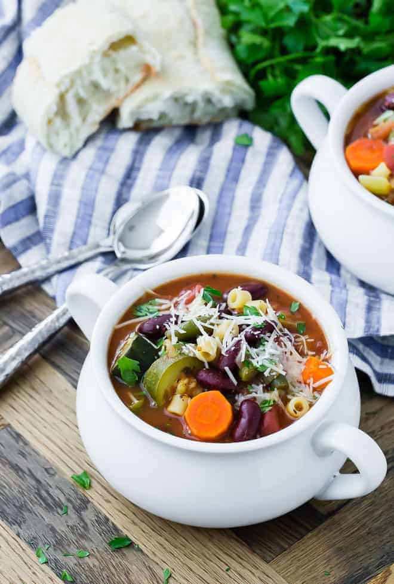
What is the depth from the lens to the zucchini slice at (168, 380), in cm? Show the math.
Edge pixels: (193, 356), (151, 399)
Actual span parallel to the image plane ≈ 2.6 cm
Span in pixels = √((193 - 151)² + (399 - 356)²) = 60 px
Focal length ≈ 1310 px
Distance = focal length × actual span / span in pixels = 1310 × 2.6 / 60 = 56.8 cm
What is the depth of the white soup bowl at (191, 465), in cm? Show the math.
Edge pixels: (76, 391), (359, 391)
Actual span parallel to the image plane ≈ 11.9 cm
Span in pixels = 359 - 76 = 283 px
Distance = focal length × actual span / span in pixels = 1310 × 11.9 / 283 = 55.1 cm
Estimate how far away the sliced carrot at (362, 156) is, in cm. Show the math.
Edge pixels: (344, 155), (383, 155)
Actual span parallel to the image plane ≈ 2.0 cm
Span in pixels = 383 - 344 = 39 px
Distance = focal length × actual span / span in pixels = 1310 × 2.0 / 39 = 67.2 cm
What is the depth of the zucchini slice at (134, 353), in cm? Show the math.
Edge pixels: (143, 336), (113, 373)
Actual span parallel to the image plane ≈ 2.1 cm
Span in pixels = √((143 - 113)² + (373 - 336)²) = 48 px
Distance = focal length × actual span / span in pixels = 1310 × 2.1 / 48 = 57.3 cm
